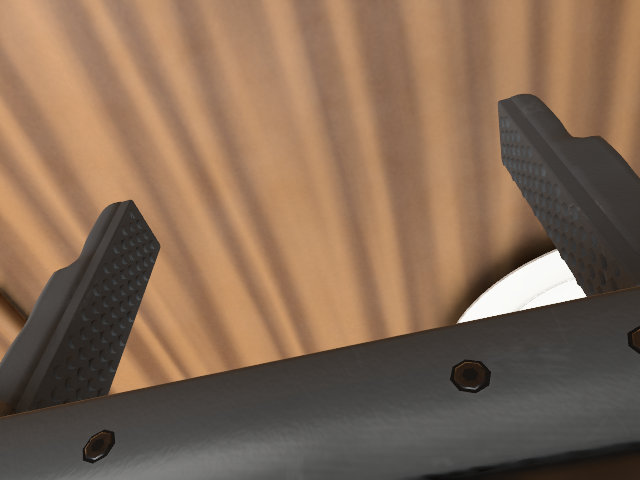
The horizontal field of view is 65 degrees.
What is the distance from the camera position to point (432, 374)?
0.207ft

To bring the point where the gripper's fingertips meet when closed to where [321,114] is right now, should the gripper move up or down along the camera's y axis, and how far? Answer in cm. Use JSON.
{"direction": "up", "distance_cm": 5.3}

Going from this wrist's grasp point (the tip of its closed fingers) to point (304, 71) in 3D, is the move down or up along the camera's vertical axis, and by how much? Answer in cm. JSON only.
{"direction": "up", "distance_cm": 7.2}

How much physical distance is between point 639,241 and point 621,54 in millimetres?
233

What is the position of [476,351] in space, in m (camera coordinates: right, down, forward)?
(0.020, 0.014, 0.064)

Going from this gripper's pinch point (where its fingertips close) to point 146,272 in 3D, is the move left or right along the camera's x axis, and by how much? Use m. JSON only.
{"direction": "left", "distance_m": 0.050}

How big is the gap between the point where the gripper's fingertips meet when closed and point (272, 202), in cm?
17.1

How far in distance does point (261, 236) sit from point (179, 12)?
14.4 centimetres

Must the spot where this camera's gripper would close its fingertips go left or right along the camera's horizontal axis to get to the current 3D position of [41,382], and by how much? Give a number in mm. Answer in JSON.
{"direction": "left", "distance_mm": 55}

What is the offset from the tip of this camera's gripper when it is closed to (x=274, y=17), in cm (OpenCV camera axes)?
(-2.1, -9.3, 10.0)

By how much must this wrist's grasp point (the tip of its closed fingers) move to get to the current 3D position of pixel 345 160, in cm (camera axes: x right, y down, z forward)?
(1.7, -3.0, 15.1)

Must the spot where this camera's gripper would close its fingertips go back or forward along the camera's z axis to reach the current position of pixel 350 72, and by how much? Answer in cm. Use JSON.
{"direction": "forward", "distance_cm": 11.8}

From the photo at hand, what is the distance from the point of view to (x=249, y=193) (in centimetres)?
31.7

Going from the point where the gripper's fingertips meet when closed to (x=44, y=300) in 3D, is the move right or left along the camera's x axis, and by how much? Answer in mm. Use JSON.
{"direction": "left", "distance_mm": 66}

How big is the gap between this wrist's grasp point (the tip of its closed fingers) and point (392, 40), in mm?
143

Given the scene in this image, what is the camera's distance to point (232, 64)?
26.7cm

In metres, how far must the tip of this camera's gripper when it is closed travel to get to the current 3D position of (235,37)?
0.14

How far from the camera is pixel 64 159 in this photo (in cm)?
30.0

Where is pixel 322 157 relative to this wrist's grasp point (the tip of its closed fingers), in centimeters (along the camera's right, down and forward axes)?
(0.3, -3.1, 14.9)

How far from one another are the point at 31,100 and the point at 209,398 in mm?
270
